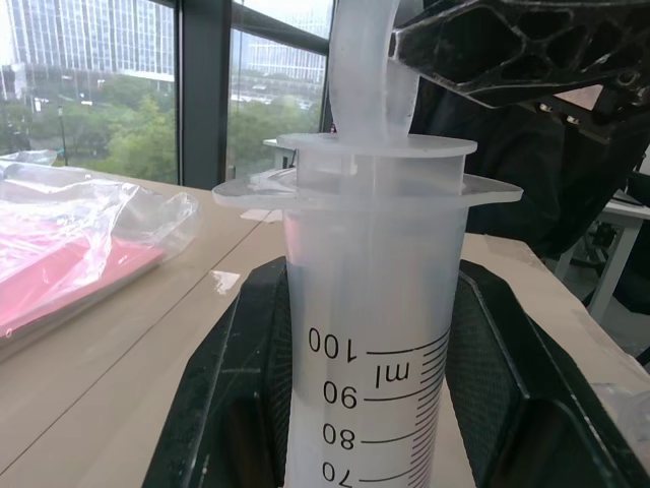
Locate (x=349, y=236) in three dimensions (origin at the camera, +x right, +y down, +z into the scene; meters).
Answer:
(0.004, -0.002, 0.073)

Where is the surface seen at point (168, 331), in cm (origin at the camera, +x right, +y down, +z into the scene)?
(-11.3, 6.1, 28.3)

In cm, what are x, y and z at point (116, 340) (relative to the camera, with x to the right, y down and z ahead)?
(-14.1, 6.3, 26.6)

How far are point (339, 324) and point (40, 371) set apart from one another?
0.779 ft

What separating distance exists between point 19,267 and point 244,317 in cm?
29.4

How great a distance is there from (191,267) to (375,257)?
0.33 metres

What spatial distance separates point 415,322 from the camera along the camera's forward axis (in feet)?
0.25

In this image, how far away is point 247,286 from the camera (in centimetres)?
8.2

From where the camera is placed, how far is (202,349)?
0.07 meters

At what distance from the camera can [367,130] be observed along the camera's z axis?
75mm

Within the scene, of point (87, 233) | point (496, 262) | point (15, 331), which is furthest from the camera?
point (496, 262)

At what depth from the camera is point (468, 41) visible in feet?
0.23

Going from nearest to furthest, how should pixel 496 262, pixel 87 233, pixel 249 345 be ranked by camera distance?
pixel 249 345
pixel 87 233
pixel 496 262

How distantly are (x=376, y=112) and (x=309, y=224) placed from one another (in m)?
0.02

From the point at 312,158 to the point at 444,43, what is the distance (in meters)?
0.03

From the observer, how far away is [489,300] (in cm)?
7.4

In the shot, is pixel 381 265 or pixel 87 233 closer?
pixel 381 265

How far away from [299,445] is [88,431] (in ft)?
0.54

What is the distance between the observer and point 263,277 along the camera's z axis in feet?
0.28

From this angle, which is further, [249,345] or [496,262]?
[496,262]

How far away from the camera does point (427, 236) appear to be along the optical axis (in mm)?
73

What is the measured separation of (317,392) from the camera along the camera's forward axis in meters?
0.08

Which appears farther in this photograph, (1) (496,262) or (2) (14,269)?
(1) (496,262)
